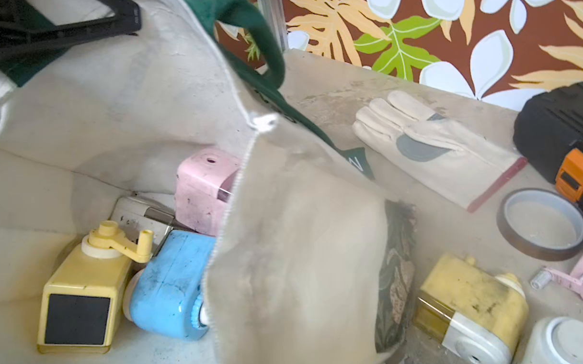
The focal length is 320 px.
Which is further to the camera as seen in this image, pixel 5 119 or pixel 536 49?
pixel 536 49

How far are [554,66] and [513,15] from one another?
94 mm

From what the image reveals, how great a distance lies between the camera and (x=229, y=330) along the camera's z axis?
0.120 meters

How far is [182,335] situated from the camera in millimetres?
281

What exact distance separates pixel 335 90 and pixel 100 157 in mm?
409

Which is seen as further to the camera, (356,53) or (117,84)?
(356,53)

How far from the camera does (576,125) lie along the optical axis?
34.0 centimetres

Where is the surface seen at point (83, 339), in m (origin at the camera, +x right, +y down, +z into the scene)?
(-0.158, 0.116, 0.271)

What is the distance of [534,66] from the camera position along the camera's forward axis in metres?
0.454

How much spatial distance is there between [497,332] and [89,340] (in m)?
0.320

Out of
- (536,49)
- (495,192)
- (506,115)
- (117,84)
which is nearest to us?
(117,84)

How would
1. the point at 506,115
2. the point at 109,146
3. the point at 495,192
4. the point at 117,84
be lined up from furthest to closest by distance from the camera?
1. the point at 506,115
2. the point at 495,192
3. the point at 109,146
4. the point at 117,84

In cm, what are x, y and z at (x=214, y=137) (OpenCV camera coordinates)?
(-7.1, -3.9, 33.3)

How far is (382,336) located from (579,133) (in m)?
0.331

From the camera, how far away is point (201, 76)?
27.7 centimetres

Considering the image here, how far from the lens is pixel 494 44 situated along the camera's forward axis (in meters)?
0.481

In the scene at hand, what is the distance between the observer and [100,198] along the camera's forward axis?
0.357 m

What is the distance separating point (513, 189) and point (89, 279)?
17.74 inches

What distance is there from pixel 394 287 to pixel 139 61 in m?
0.242

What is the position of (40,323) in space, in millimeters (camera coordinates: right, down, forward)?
(-181, 99, 264)

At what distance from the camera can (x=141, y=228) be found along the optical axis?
34.9 centimetres

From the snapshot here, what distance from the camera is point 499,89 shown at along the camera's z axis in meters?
0.505

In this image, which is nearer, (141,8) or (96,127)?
(141,8)
